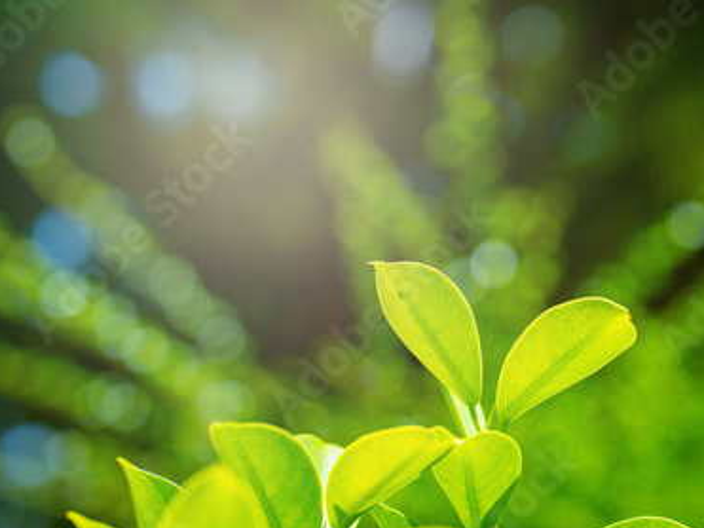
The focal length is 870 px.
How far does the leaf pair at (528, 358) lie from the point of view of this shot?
24.3 centimetres
